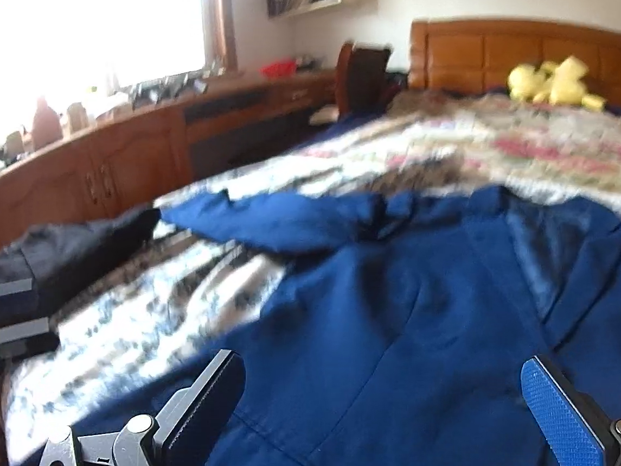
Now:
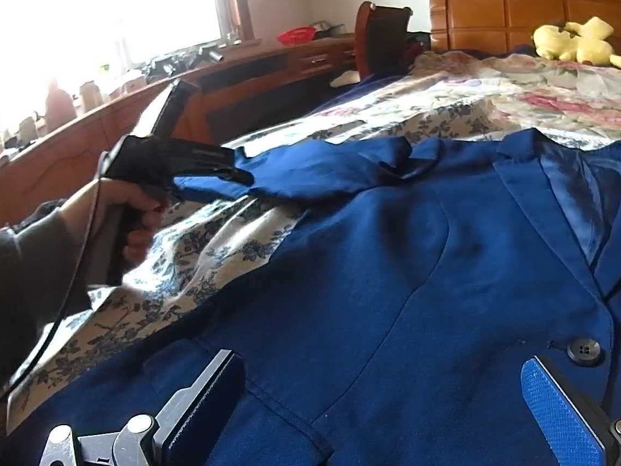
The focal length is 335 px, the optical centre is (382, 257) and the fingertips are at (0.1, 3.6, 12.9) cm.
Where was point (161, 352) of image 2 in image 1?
[169, 392]
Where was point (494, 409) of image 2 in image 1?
[457, 444]
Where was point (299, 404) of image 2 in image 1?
[296, 440]
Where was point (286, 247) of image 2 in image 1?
[276, 301]
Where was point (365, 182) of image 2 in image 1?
[345, 238]
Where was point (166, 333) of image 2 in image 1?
[169, 376]
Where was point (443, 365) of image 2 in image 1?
[415, 408]
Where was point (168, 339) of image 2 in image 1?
[171, 380]
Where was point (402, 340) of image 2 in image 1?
[380, 387]
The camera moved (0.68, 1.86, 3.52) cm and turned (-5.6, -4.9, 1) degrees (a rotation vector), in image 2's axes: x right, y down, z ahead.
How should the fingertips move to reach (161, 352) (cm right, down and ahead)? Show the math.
Same point in image 1: (169, 392)
Lens distortion: too large to triangulate
Estimated depth ≈ 17.0 cm
Right of the camera ≈ -13.8 cm
Down from the camera ≈ 6.0 cm
From the fingertips = (right, down, depth) - fingertips = (-13.8, 6.0, 17.0) - (0.1, 3.6, 12.9) = (-13.9, 2.4, 4.1) cm
Would the fingertips close on that exact spot? no
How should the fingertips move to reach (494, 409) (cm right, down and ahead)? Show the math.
Same point in image 1: (457, 444)
Lens distortion: too large to triangulate
Estimated depth ≈ 13.3 cm
Right of the camera ≈ 5.0 cm
Down from the camera ≈ 6.8 cm
From the fingertips = (right, down, depth) - fingertips = (5.0, 6.8, 13.3) - (0.1, 3.6, 12.9) = (4.9, 3.2, 0.4) cm
Would the fingertips close on that exact spot? no
